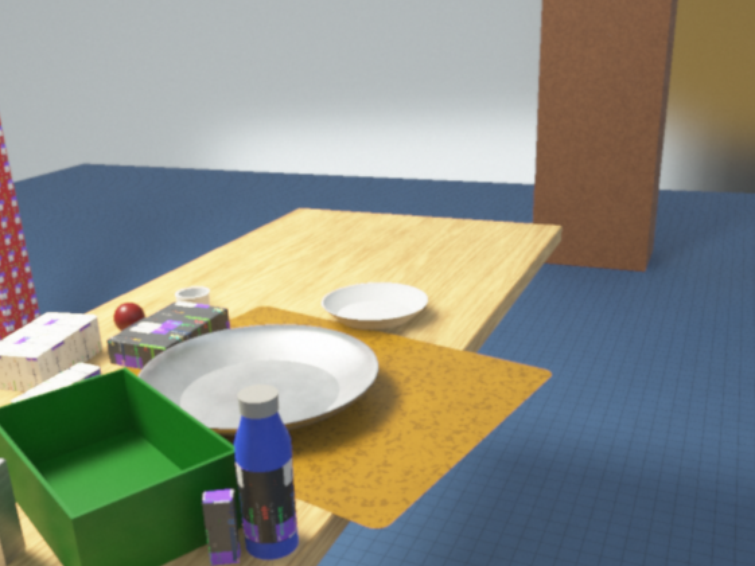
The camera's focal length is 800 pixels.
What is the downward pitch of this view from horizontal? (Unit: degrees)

19°

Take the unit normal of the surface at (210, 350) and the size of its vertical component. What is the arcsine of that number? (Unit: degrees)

57°

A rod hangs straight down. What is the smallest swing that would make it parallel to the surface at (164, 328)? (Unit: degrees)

90°

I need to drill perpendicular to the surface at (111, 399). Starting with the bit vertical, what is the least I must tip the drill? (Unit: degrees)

90°

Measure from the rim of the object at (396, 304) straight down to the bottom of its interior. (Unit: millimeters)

20 mm

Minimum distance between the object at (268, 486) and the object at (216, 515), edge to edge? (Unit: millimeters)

5 mm

